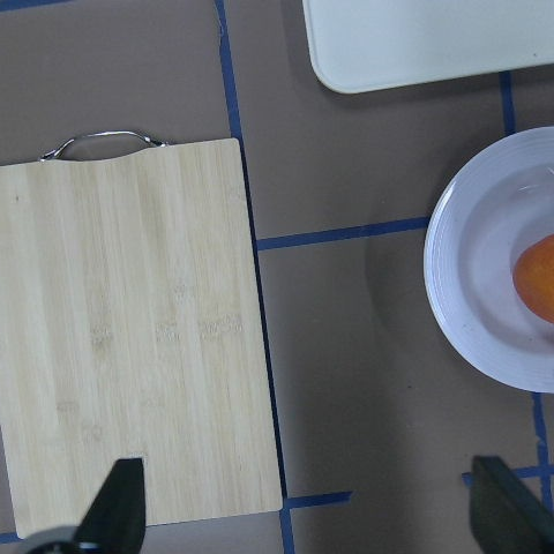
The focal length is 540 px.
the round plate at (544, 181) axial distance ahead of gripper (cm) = 31.9
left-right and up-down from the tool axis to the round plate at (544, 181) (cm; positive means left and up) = -23.0, 10.7
